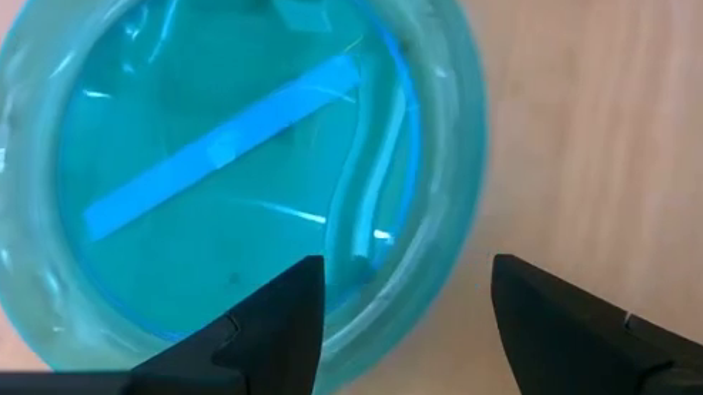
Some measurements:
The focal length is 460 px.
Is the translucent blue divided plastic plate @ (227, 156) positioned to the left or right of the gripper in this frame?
Looks like left.
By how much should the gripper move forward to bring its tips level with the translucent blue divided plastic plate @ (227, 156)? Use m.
Roughly 0.03 m ahead of the tips.
